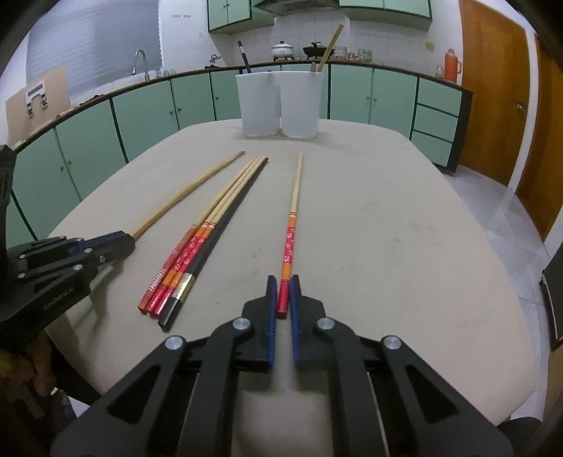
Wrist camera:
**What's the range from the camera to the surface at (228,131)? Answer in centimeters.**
42.4cm.

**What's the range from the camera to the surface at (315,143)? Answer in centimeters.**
33.2cm.

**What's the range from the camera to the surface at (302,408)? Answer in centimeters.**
7.6cm.

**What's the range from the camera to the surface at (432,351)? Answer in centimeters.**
8.8cm.

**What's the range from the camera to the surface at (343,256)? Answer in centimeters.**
14.9cm.

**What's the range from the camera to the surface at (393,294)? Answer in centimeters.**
12.2cm.

